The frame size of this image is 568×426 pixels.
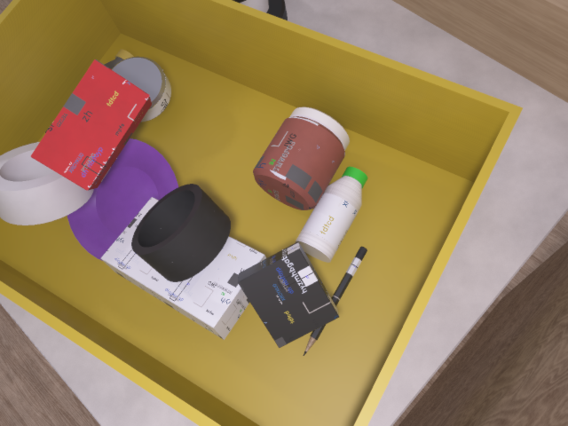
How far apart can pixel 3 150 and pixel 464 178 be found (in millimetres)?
622

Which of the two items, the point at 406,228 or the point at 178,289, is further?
the point at 406,228

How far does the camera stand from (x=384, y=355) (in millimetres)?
608

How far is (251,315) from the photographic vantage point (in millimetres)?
646

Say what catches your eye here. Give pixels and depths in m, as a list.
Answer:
- jar [302,158]: 0.612 m
- box [92,127]: 0.543 m

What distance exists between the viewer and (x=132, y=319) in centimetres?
66.4

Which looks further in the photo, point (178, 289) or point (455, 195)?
point (455, 195)

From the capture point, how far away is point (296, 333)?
1.843 feet

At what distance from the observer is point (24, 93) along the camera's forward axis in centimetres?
72.5

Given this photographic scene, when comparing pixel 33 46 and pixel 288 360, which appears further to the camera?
pixel 33 46

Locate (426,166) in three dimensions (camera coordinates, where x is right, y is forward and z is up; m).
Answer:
(0.184, 0.684, 0.060)

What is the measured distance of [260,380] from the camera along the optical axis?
2.023 ft

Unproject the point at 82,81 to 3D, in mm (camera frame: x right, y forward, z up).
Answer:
(-204, 538, 134)

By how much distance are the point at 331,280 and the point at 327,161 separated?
14.5 cm

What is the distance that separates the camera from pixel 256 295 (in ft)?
1.801

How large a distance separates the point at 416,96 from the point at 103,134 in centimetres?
33.2

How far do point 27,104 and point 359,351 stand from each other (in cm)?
55.6

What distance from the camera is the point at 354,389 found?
1.965 ft
